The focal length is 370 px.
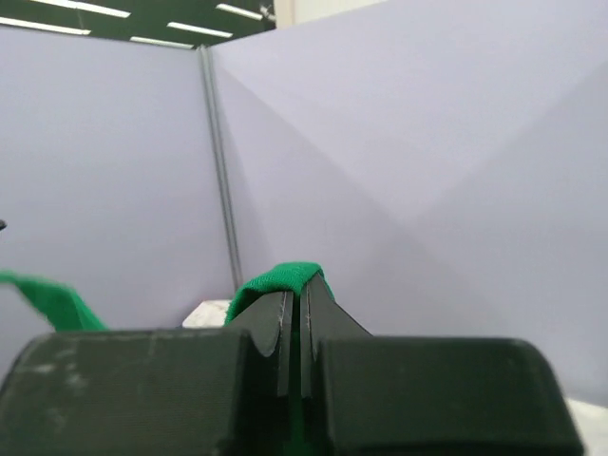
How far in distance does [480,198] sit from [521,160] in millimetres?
118

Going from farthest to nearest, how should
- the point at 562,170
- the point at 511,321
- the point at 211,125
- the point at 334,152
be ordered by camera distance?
the point at 211,125, the point at 334,152, the point at 511,321, the point at 562,170

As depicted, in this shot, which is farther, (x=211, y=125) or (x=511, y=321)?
(x=211, y=125)

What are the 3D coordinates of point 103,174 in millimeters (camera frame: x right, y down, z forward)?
(-527, -139, 963)

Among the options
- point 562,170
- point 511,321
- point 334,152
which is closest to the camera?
point 562,170

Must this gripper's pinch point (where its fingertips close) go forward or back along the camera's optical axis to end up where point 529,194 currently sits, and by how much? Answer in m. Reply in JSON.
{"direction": "forward", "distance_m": 0.657}

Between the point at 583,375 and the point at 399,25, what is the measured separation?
914 mm

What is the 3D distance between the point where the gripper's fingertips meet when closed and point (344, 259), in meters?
0.988

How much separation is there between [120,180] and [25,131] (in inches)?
9.37

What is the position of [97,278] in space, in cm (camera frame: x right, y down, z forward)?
(-54.9, 13.5, 97.4)

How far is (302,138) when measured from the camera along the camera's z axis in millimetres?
1088

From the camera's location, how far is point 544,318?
85.9 centimetres

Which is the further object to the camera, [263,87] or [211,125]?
[211,125]

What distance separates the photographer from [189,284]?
48.43 inches

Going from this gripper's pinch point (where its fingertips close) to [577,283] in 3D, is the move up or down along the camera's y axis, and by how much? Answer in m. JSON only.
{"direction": "down", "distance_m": 0.104}

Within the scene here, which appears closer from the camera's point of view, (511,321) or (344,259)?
(511,321)

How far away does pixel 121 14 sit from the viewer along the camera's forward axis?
3.007 metres

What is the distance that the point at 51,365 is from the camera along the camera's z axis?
0.107 feet

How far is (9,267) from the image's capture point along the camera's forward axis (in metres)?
0.811

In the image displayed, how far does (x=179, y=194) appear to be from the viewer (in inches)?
45.95

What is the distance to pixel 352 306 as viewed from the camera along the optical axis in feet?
3.790

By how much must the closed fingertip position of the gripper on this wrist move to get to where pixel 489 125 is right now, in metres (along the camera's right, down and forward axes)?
(0.409, -0.242, 0.664)

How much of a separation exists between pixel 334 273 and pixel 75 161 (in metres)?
0.767

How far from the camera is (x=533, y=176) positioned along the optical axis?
794mm

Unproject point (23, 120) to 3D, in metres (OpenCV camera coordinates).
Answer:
(-0.620, -0.236, 0.808)

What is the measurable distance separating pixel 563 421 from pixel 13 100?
1042 millimetres

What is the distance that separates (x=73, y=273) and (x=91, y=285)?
0.059 metres
